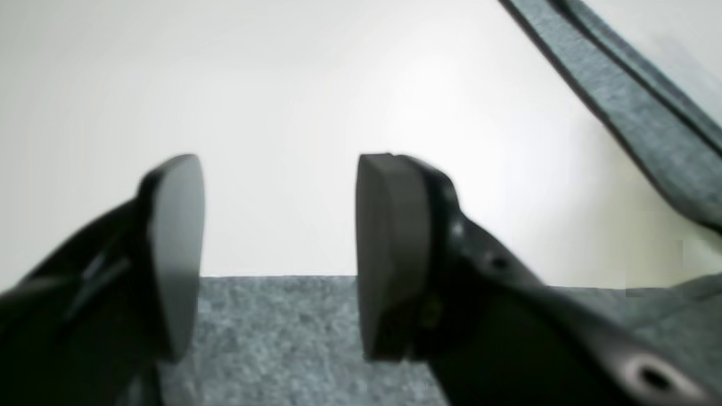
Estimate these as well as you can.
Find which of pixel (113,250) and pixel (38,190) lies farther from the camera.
pixel (38,190)
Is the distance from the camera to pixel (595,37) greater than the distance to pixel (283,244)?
yes
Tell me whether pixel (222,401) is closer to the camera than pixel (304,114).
yes
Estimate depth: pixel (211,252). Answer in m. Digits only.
0.252
